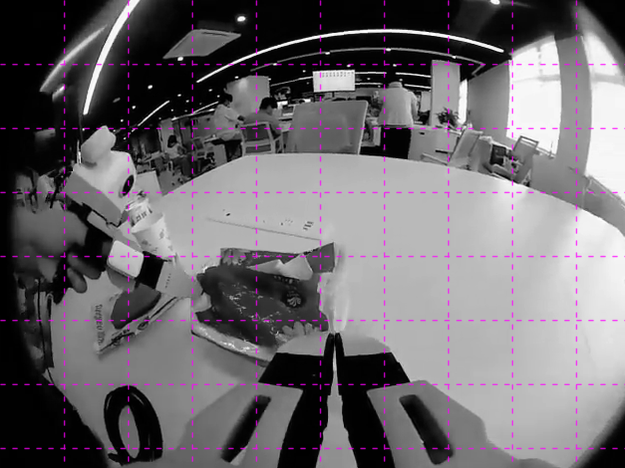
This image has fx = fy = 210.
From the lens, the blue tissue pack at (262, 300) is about 16.1 cm away.
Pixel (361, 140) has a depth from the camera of 87.9 cm.
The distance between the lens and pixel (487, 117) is 246.8 cm.
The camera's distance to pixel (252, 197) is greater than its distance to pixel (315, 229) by 15.5 cm.
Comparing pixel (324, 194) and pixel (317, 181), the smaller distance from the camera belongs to pixel (324, 194).
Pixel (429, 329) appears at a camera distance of 18.8 cm.
